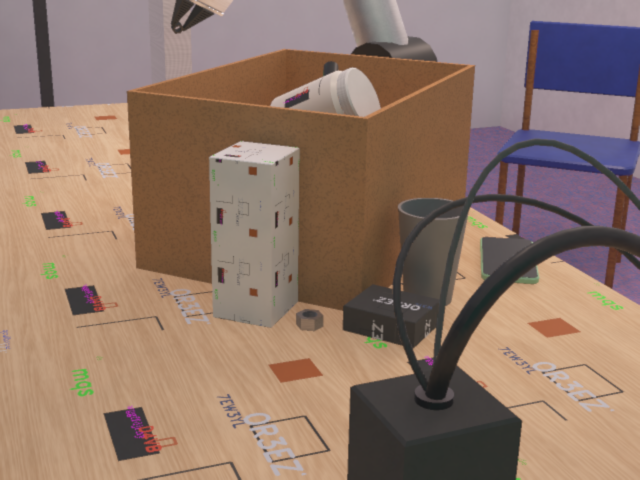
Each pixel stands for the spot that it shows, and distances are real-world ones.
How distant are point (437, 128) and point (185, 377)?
1.602 feet

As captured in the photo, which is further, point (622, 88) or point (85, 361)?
point (622, 88)

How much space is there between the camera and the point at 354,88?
1.045 metres

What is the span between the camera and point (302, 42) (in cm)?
485.0

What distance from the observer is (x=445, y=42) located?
17.021 ft

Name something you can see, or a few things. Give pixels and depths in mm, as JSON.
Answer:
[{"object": "box", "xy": [380, 317], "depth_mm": 945}, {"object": "cup", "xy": [429, 247], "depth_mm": 1000}]

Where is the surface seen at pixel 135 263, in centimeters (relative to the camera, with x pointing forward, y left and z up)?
(114.6, 23.1, -2.9)

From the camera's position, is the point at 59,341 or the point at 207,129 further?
the point at 207,129

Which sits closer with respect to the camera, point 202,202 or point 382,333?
point 382,333

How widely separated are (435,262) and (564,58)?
2.442 metres

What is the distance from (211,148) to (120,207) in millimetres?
374

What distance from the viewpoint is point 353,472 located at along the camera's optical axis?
0.560 metres

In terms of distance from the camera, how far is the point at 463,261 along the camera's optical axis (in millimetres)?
1174

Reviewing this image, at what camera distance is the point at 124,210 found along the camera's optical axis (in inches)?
52.95

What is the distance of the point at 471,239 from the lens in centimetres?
125.3

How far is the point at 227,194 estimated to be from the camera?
944 mm

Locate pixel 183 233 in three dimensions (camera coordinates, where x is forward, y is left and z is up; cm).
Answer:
(108.4, 16.2, 0.8)

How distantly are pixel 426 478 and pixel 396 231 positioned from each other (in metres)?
0.598
